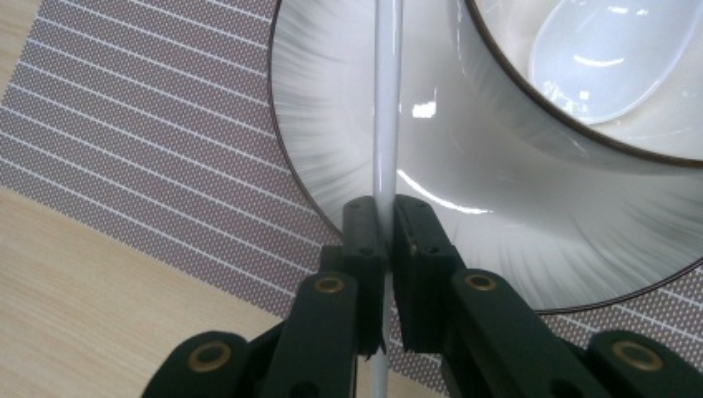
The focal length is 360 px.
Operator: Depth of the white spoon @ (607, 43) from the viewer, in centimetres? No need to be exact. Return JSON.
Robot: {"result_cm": 12}
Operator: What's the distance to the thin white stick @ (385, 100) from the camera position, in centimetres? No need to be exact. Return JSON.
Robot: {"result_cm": 9}
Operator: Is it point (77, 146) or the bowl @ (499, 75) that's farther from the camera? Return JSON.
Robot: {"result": "point (77, 146)"}
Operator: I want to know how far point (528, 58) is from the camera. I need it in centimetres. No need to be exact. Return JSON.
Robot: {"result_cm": 14}
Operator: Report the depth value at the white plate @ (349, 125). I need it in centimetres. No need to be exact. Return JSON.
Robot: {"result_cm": 16}
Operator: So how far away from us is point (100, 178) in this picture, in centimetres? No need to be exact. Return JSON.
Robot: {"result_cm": 18}
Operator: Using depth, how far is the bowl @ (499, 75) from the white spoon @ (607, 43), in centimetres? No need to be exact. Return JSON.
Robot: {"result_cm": 6}
